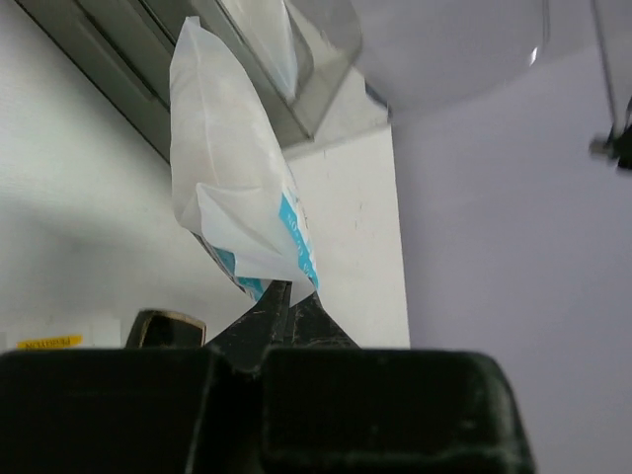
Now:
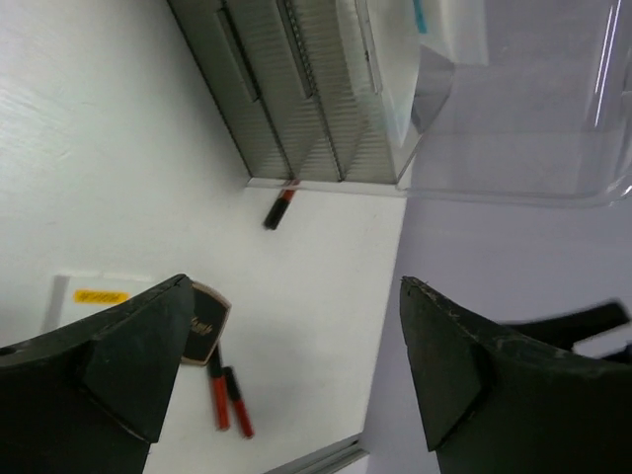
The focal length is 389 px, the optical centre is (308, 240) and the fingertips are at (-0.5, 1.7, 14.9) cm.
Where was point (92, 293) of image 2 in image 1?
[37, 342]
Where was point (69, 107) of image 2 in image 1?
out of view
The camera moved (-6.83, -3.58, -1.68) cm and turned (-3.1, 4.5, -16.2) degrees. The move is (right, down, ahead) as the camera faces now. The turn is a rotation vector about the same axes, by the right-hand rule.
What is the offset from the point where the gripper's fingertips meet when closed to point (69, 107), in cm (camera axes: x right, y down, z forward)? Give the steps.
In image 1: out of view, so can't triangulate
Depth by eye ≈ 24.5 cm
Right of the camera ≈ -15.3 cm
Down from the camera ≈ -8.5 cm
Offset = (right, down, depth) - fingertips = (-15.3, -8.5, 24.5) - (-0.5, 1.7, 14.9) = (-14.8, -10.2, 9.6) cm
If I closed now, would that point be between the fingertips? no
